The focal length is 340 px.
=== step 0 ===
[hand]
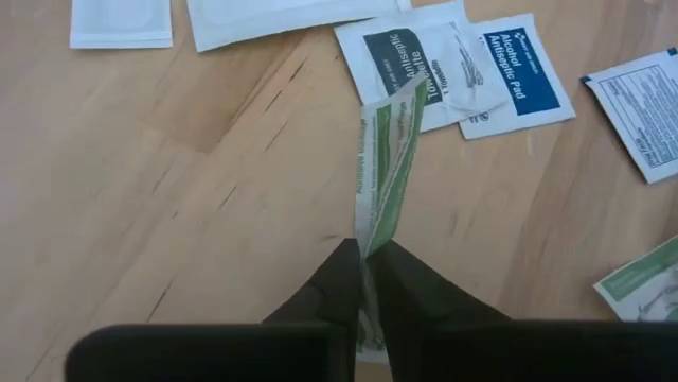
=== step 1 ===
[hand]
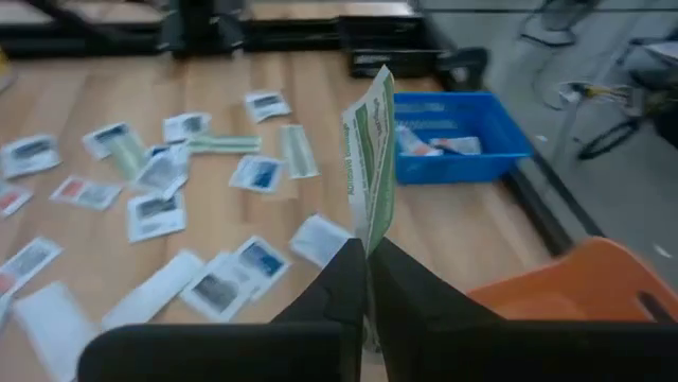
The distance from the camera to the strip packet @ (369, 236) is 10.6 centimetres.
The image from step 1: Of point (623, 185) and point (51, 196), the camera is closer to point (51, 196).
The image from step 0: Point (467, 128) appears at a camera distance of 13.0 centimetres.
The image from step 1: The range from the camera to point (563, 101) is 203.1 centimetres.
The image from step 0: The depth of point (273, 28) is 13.3 centimetres.
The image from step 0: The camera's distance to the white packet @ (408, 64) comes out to 13.5 centimetres.
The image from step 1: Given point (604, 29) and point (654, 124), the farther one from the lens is point (604, 29).
